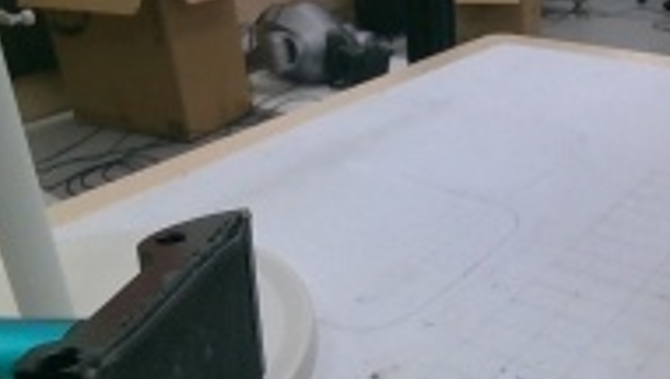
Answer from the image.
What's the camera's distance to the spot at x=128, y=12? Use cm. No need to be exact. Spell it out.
two hundred twenty-one centimetres
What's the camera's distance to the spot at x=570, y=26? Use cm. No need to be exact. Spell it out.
three hundred thirty centimetres
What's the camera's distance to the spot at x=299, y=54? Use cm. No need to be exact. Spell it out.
two hundred sixty-four centimetres
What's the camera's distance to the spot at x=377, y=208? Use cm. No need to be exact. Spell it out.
forty-five centimetres
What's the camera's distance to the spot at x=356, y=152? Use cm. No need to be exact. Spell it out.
fifty-four centimetres
